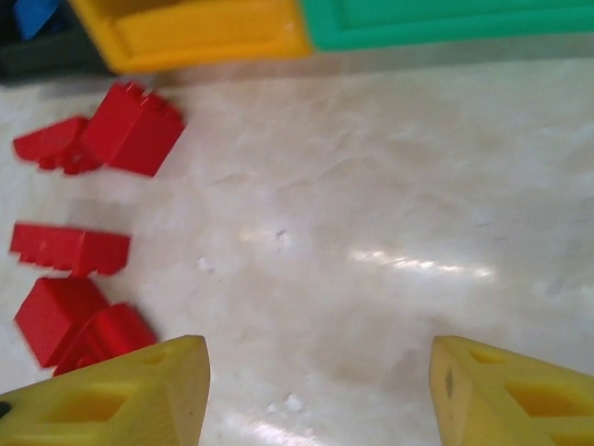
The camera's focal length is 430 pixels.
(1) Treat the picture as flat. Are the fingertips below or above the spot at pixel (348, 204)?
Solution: below
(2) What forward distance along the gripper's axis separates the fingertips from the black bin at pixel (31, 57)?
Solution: roughly 19.8 centimetres
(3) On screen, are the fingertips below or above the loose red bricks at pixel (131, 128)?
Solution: below
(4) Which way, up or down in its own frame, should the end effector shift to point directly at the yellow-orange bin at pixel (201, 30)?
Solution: up
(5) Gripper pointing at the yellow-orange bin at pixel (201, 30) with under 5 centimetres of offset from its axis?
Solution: no
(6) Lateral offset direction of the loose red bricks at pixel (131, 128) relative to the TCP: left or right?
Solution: left
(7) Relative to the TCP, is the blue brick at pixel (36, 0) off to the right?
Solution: no
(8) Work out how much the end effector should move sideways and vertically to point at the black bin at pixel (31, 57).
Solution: left 17.1 centimetres / up 3.4 centimetres
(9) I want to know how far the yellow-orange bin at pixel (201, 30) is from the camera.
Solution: roughly 19.9 centimetres
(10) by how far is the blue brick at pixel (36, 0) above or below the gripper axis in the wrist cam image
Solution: up 6.5 centimetres
